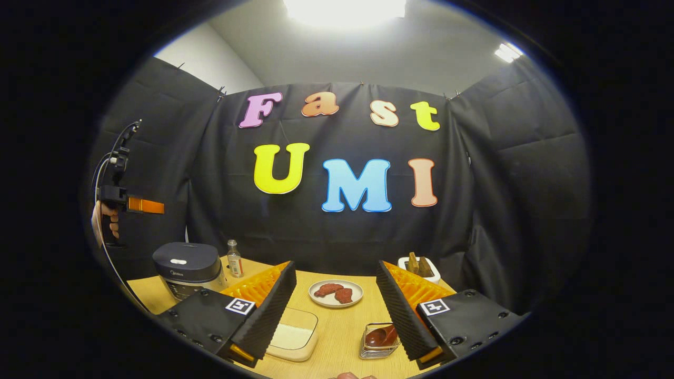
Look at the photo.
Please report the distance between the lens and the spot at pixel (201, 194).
About 77.0 centimeters.
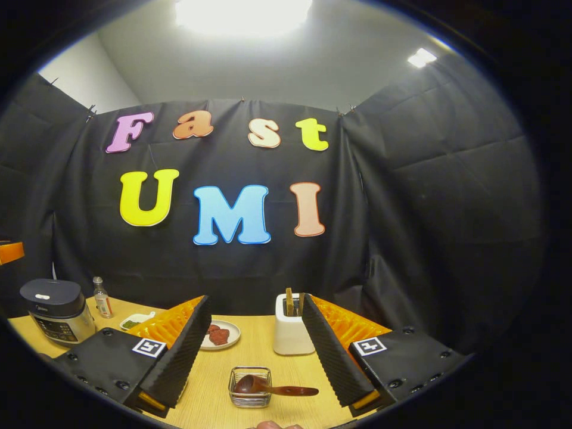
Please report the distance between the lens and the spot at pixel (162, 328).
About 7.2 centimeters.
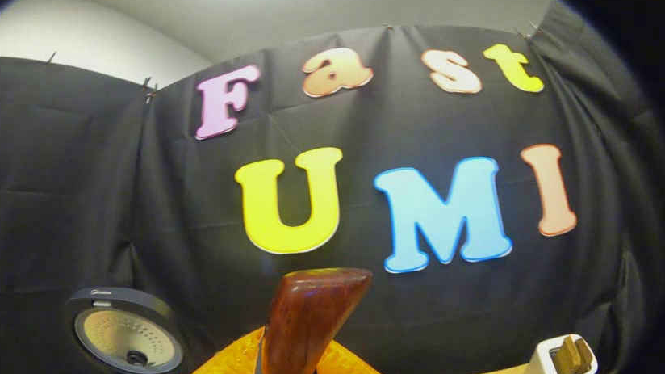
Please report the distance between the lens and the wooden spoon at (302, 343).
About 6.5 centimeters.
